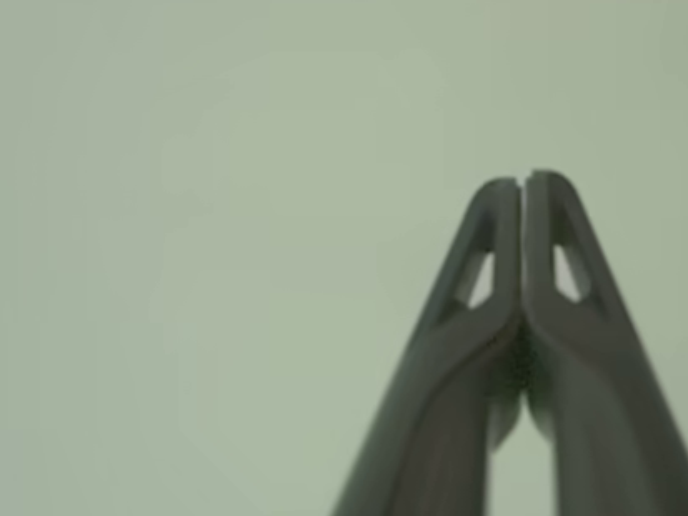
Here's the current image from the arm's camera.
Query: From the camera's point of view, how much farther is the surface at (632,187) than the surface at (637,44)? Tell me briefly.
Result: Looks like 0.084 m.
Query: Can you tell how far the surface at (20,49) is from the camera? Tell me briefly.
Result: Looks like 0.548 m.
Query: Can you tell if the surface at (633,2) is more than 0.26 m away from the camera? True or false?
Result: true
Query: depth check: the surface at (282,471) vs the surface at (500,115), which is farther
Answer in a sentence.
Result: The surface at (282,471) is the more distant one.
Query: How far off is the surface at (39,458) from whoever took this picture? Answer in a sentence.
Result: I'd estimate 0.831 m.
